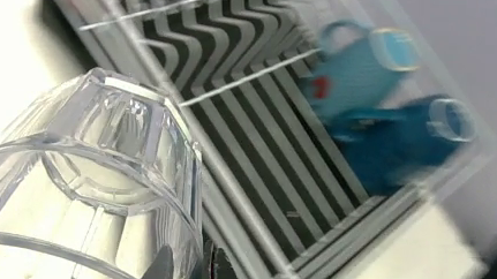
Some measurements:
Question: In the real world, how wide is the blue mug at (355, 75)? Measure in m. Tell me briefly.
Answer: 0.114 m wide.

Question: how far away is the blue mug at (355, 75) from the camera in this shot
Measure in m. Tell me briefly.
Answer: 0.456 m or so.

